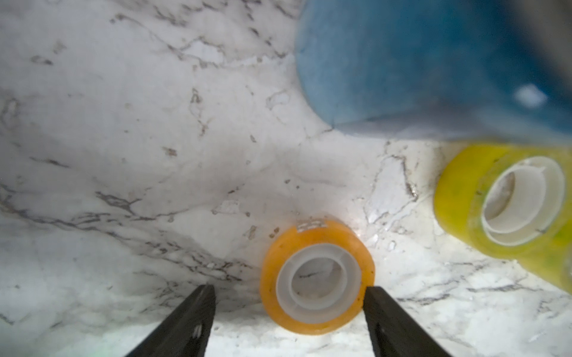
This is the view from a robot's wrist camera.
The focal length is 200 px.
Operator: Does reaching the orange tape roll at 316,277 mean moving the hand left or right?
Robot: right
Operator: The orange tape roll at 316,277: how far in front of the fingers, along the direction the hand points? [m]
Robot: 0.007 m
